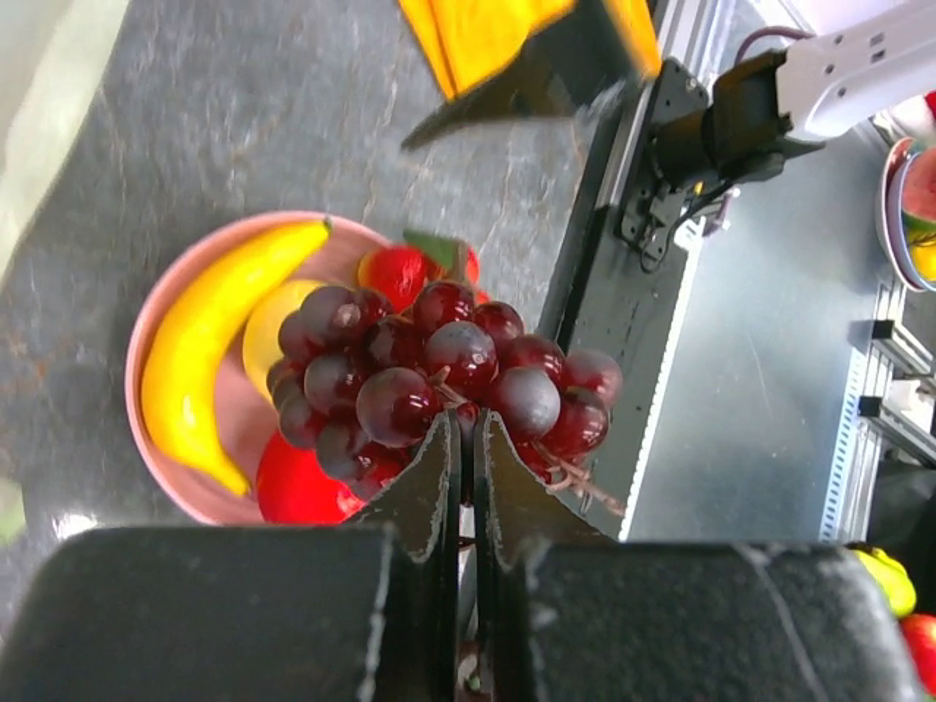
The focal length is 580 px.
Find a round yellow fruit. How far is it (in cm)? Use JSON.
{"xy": [261, 351], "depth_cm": 29.4}
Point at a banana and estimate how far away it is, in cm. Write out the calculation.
Pixel: (196, 332)
Endpoints: (185, 464), (257, 235)
Span in pixels = √((257 − 185)² + (464 − 235)²) = 240 px
Physical span ≈ 13.0 cm
Depth = focal length × physical span / span in pixels = 580 × 13.0 / 240 = 31.4 cm
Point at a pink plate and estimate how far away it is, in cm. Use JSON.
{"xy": [244, 416], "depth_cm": 34.0}
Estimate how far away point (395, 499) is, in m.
0.089
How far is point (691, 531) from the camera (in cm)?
57.3
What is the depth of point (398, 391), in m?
0.145
